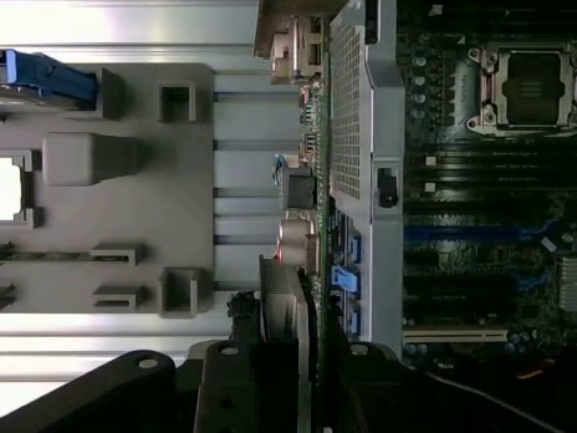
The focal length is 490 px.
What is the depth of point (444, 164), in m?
0.390
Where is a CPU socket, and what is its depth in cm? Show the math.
Location: (530, 80)
Edges: (529, 41), (529, 135)
Apparent size = 135 − 41 = 94 px
True size ≈ 7.4 cm
Distance = focal length × true size / apparent size = 490 × 7.4 / 94 = 38.6 cm
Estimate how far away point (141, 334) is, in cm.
41.9
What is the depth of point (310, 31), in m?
0.125
